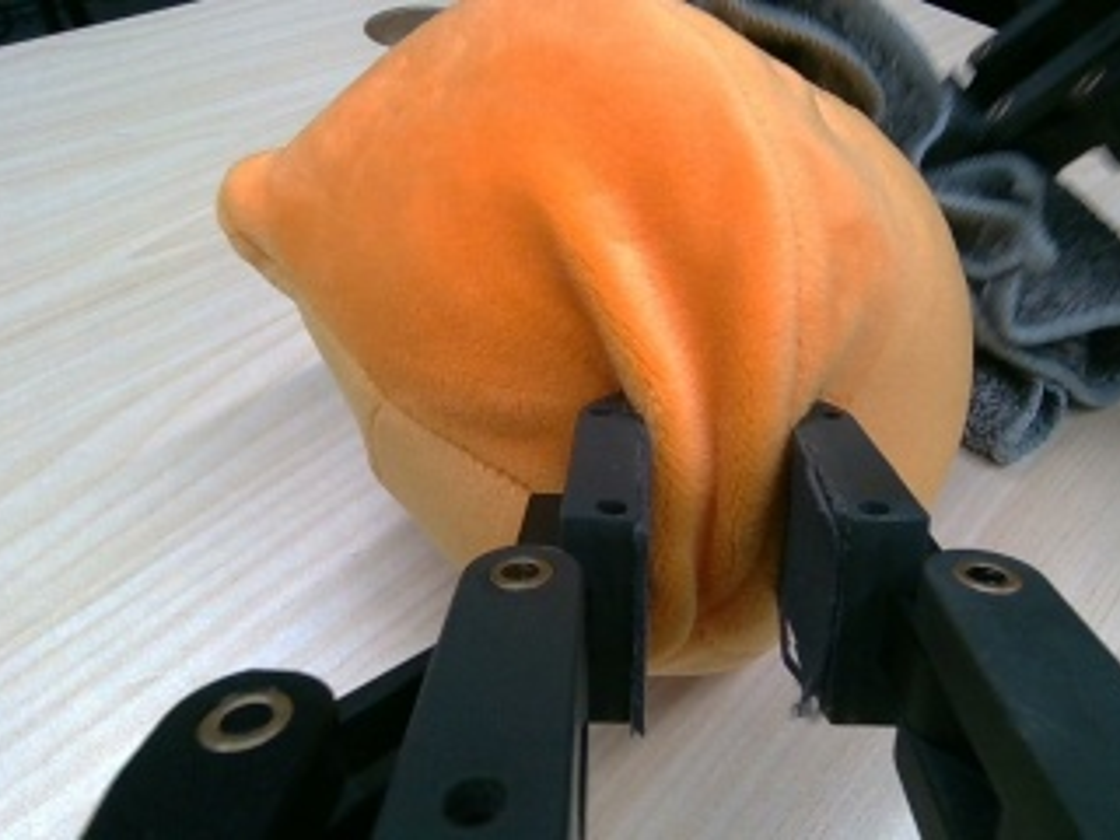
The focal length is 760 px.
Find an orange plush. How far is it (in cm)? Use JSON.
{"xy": [579, 215], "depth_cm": 9.4}
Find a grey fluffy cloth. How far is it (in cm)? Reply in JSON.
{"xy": [1079, 320], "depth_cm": 19.8}
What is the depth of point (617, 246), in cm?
9.3
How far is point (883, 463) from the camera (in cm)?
8.6
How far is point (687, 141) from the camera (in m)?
0.092
